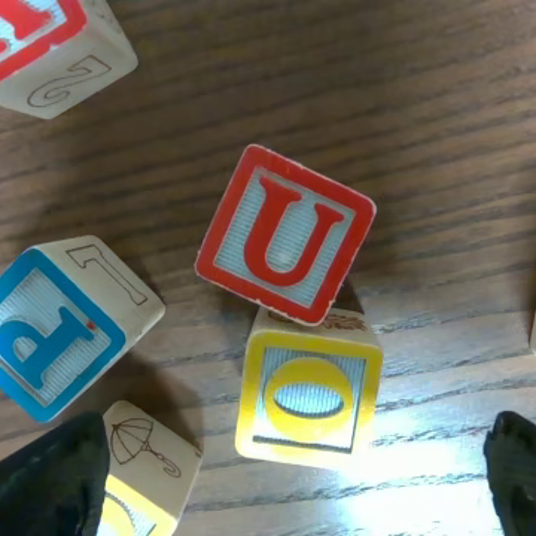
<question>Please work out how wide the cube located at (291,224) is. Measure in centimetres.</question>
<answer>3.0 cm</answer>
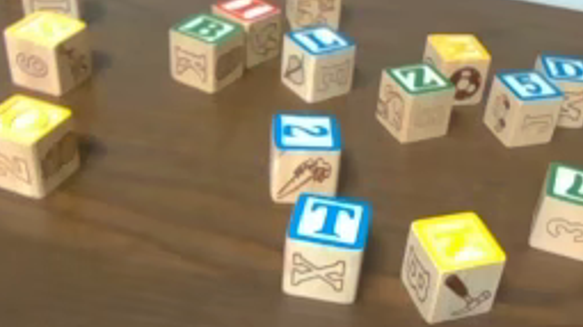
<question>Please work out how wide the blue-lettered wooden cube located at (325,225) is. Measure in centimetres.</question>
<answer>2.9 cm</answer>
